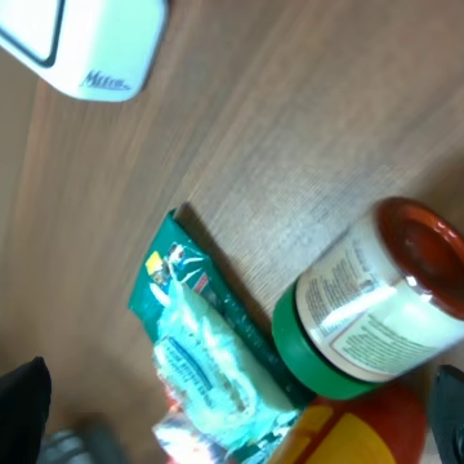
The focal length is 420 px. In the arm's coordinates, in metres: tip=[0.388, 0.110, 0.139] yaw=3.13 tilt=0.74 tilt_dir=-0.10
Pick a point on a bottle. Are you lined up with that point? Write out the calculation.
Bottle: pixel (391, 298)
Spot straight below the gripper: (403, 259)
Error right in the picture ≈ 0.000 m
Error up in the picture ≈ -0.014 m
Picture right, in the arm's axes = (cos(yaw), sin(yaw)) = (cos(3.13), sin(3.13)) = (-1.000, 0.012)
Picture up, in the arm's axes = (-sin(yaw), cos(yaw)) = (-0.012, -1.000)
Move = error right × picture right + error up × picture up = 0.000 × (-1.000, 0.012) + (-0.014) × (-0.012, -1.000) = (0.000, 0.014) m
New position = tip + move = (0.388, 0.110) + (0.000, 0.014) = (0.388, 0.124) m
Distance to move = √(0.000² + 0.014²) = 0.014 m
Lined up (within 0.02 m)? 0.014 < 0.02, so yes
